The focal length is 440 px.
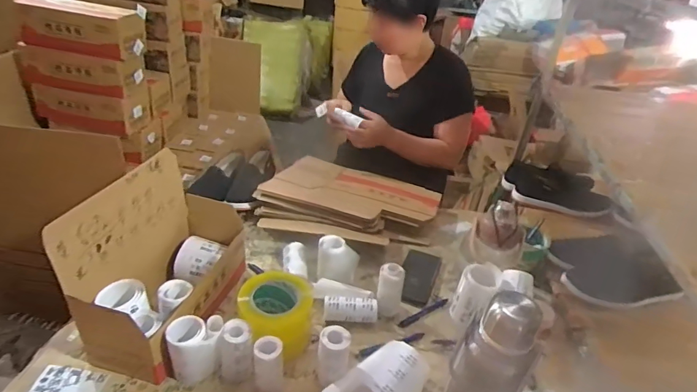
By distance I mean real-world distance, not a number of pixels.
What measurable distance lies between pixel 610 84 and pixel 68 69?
2.53 meters

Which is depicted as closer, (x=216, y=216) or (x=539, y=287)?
(x=216, y=216)

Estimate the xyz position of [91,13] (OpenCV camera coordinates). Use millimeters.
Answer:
(-866, -613, 1486)

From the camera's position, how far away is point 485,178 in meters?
2.40

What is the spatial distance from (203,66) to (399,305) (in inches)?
52.61

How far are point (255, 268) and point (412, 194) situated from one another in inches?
19.92

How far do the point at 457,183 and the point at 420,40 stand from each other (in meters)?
1.37

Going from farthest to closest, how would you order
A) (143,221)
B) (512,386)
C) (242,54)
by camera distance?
(242,54), (143,221), (512,386)

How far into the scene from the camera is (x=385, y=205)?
1184 millimetres

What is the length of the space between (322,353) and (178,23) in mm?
1358

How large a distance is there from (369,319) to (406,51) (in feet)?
3.00

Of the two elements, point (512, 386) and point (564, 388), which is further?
point (564, 388)

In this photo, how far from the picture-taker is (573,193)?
1.30 metres

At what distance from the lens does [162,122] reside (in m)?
1.53

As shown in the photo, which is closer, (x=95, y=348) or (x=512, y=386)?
(x=512, y=386)

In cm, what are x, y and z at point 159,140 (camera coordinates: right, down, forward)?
(-65.8, -19.1, 152.3)

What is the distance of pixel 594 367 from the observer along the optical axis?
81.7cm

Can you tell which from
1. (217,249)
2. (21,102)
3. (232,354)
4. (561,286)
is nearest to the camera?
(232,354)

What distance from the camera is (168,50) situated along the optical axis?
1526 mm

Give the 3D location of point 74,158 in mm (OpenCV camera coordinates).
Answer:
(-679, -92, 1083)

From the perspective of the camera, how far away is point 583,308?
94.2 cm

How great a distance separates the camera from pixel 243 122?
1825mm

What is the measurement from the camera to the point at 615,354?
0.84 meters
